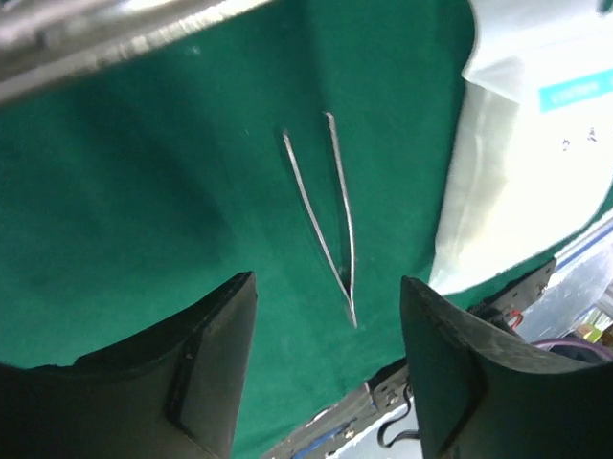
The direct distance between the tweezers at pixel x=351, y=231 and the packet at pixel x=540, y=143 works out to 3.3 in.
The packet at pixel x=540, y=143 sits 6.0 in from the camera.
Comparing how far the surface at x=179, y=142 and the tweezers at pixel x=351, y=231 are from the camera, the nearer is the surface at x=179, y=142.
